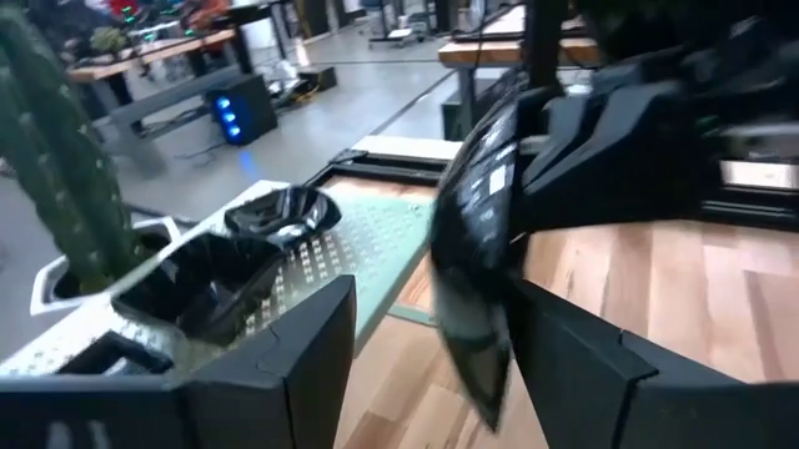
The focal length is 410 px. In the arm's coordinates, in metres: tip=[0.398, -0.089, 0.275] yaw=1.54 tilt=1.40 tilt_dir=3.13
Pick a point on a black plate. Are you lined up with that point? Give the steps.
Black plate: at (472, 270)
Spot straight below the gripper: (439, 298)
Error right in the picture ≈ 0.008 m
Error up in the picture ≈ -0.004 m
Picture right, in the arm's axes = (cos(yaw), sin(yaw)) = (cos(1.54), sin(1.54)) = (0.031, 1.000)
Picture up, in the arm's axes = (-sin(yaw), cos(yaw)) = (-1.000, 0.031)
Move = error right * picture right + error up * picture up = 0.008 * (0.031, 1.000) + (-0.004) * (-1.000, 0.031) = (0.004, 0.008) m
Target = tip + move = (0.398, -0.089) + (0.004, 0.008) = (0.402, -0.081) m
Length of the move = sqrt(0.004^2 + 0.008^2) = 0.009 m
Lined up (within 0.02 m)? 0.009 < 0.02, so yes
